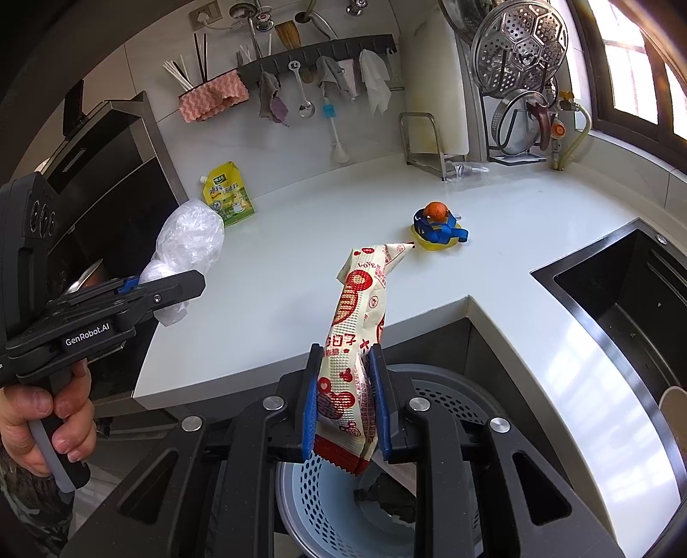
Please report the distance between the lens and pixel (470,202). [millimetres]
452

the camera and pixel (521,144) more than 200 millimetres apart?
Yes

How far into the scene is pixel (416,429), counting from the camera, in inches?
2.8

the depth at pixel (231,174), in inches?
25.7

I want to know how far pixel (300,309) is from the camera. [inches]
13.2

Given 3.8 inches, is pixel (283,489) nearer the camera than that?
No

